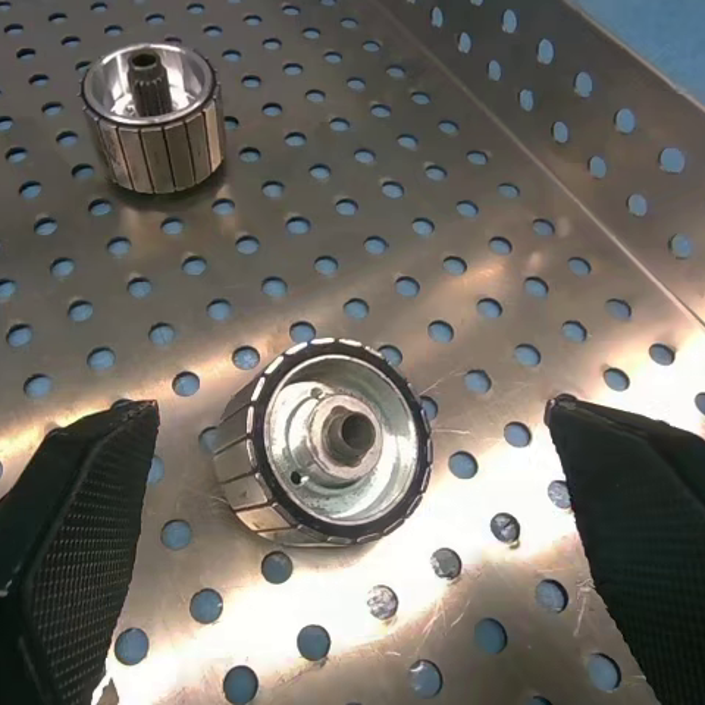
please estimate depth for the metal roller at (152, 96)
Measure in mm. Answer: 170 mm
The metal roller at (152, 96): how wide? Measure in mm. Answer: 39 mm
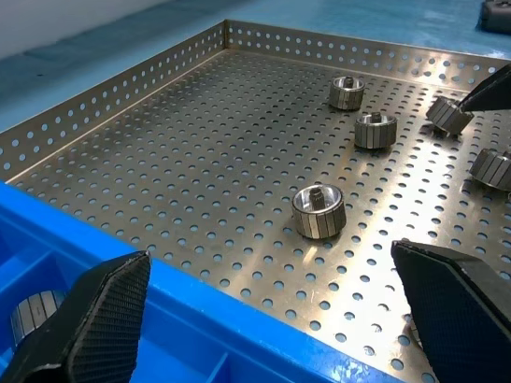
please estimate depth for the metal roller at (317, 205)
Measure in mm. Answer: 253 mm
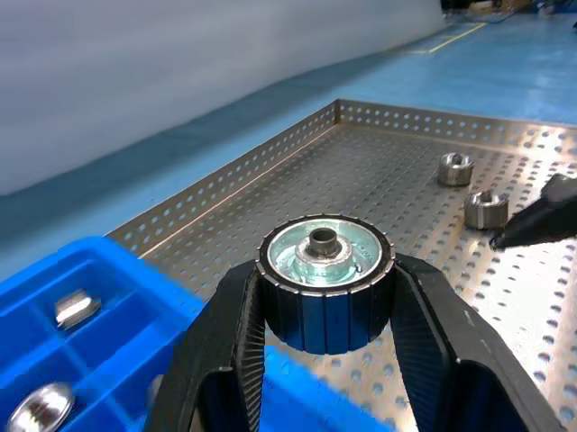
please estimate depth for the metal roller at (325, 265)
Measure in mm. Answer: 84 mm
